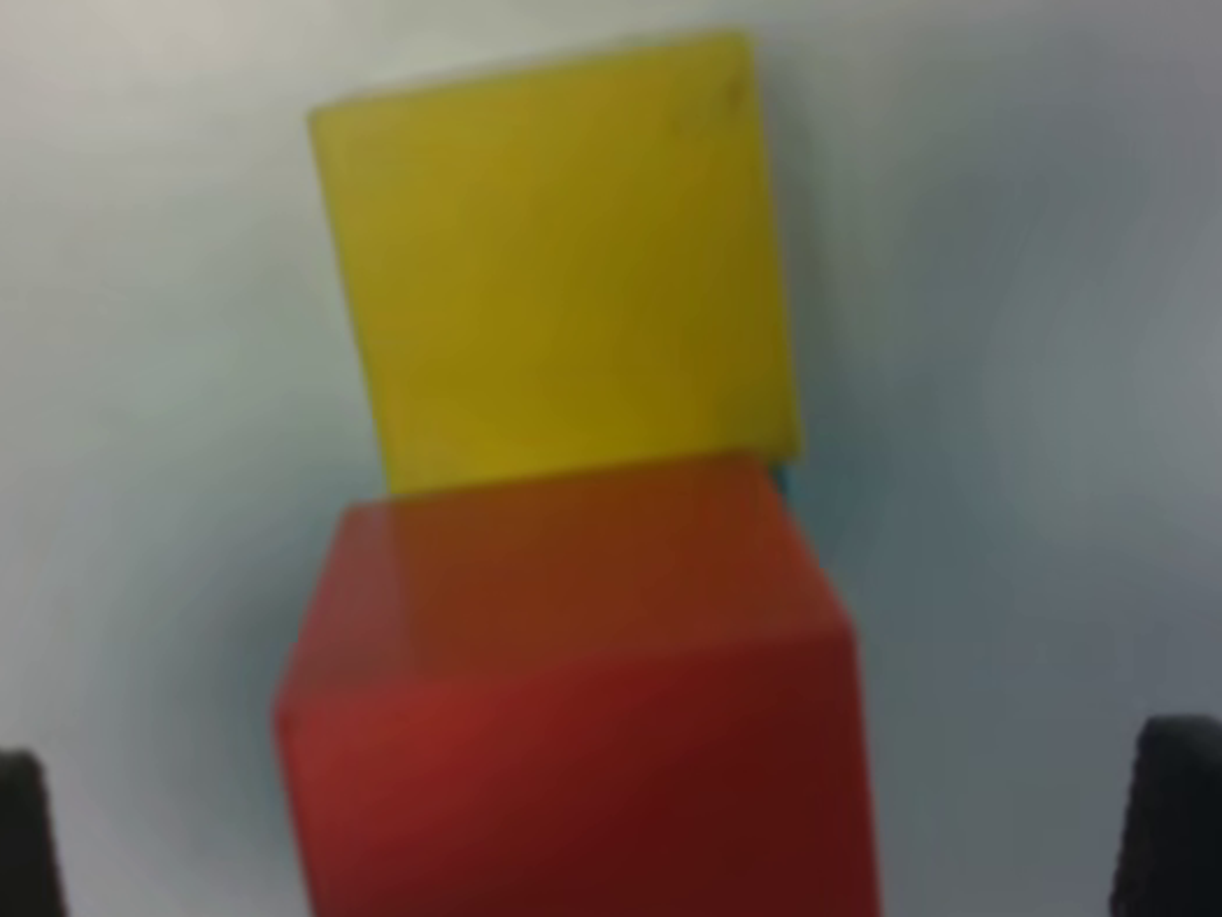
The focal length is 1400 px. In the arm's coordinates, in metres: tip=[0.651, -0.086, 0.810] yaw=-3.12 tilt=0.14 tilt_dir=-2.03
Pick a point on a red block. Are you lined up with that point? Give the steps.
Red block: pixel (580, 736)
Where the gripper would land: (571, 824)
Error right in the image ~ -0.001 m
Error up in the image ~ 0.016 m
Image right, in the arm's axes = (cos(yaw), sin(yaw)) = (cos(-3.12), sin(-3.12)) = (-1.000, -0.022)
Image up, in the arm's axes = (-sin(yaw), cos(yaw)) = (0.022, -1.000)
Move = error right * image right + error up * image up = -0.001 * (-1.000, -0.022) + 0.016 * (0.022, -1.000) = (0.001, -0.016) m
Target = tip + move = (0.651, -0.086) + (0.001, -0.016) = (0.652, -0.102) m
Distance to move = sqrt(0.001**2 + (-0.016)**2) = 0.016 m
Lined up (within 0.02 m)? 0.016 < 0.02, so yes
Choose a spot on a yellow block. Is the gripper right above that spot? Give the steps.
Yellow block: pixel (557, 259)
Where the gripper would land: (571, 824)
Error right in the image ~ 0.001 m
Error up in the image ~ 0.045 m
Image right, in the arm's axes = (cos(yaw), sin(yaw)) = (cos(-3.12), sin(-3.12)) = (-1.000, -0.022)
Image up, in the arm's axes = (-sin(yaw), cos(yaw)) = (0.022, -1.000)
Move = error right * image right + error up * image up = 0.001 * (-1.000, -0.022) + 0.045 * (0.022, -1.000) = (0.000, -0.045) m
Target = tip + move = (0.651, -0.086) + (0.000, -0.045) = (0.651, -0.131) m
Distance to move = sqrt(0.000**2 + (-0.045)**2) = 0.045 m
Lined up (within 0.02 m)? 0.045 >= 0.02, so no
